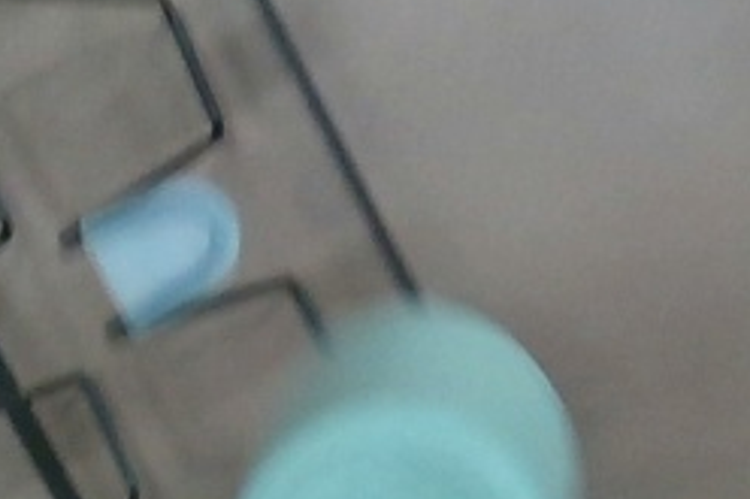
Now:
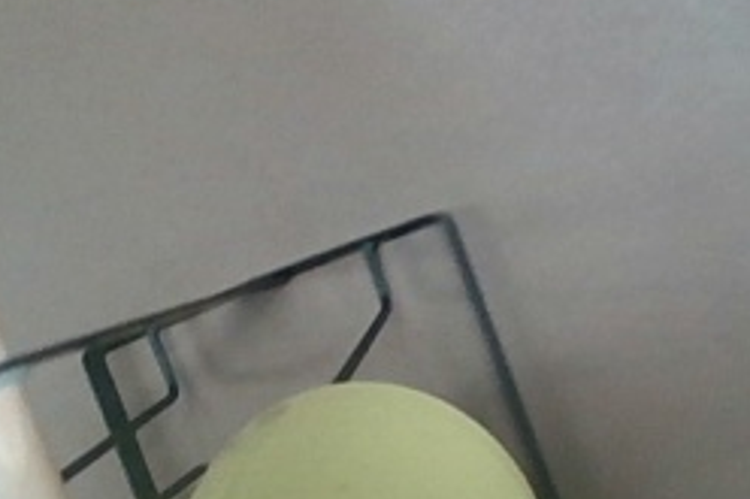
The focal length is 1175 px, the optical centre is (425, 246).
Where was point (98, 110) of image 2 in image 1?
out of view
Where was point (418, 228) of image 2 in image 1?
out of view
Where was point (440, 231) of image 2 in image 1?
out of view
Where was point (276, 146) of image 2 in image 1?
out of view
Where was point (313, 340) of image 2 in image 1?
out of view
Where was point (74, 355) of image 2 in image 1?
out of view
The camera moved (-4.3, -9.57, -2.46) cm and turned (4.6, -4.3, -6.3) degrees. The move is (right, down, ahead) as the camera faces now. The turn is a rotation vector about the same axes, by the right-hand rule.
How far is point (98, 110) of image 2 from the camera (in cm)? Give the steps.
Match in image 1: out of view, so can't triangulate
Depth ≈ 38.9 cm
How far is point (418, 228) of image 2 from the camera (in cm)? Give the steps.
Match in image 1: out of view, so can't triangulate
Depth ≈ 36.8 cm
